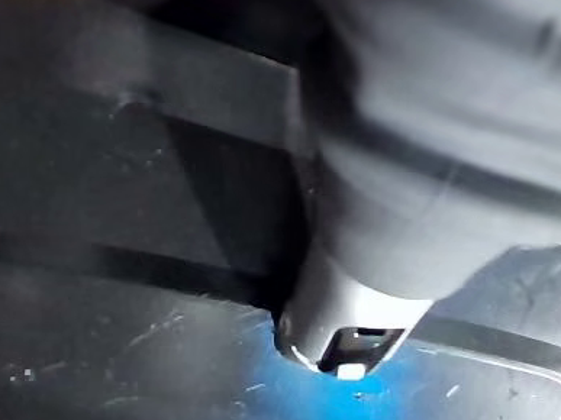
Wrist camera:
1. Need to know the nearer one: the point at <513, 372> or the point at <241, 254>.
the point at <241, 254>
2. What distance is the point at <379, 78> from the camera at?
3.3 inches
3. Which of the point at <65, 170> or the point at <374, 0> is the shorter distance from the camera?
the point at <374, 0>
4. So how far is the point at <374, 0> from the point at <241, 254>?
2.4 inches
5. What's the depth of the point at <308, 261> in this frame?
3.6 inches
6. Determine whether the point at <10, 60> is positioned at a distance of less than 2.8 inches from the camera.
no
